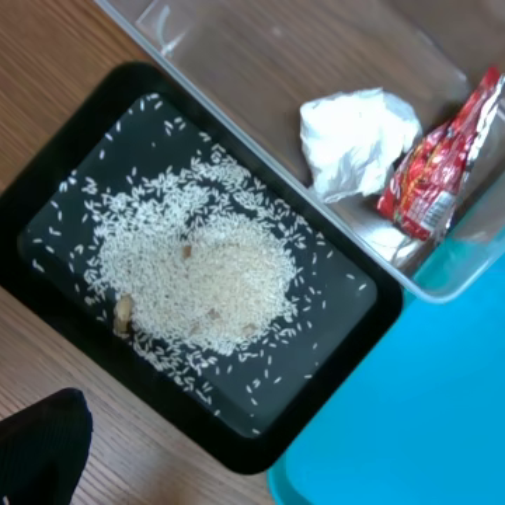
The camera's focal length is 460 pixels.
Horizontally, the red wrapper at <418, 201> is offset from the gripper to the right.
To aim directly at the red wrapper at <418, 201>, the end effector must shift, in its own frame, down.
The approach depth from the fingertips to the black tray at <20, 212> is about 0.25m.
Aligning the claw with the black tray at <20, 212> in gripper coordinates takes 0.22m to the left and 0.05m down.
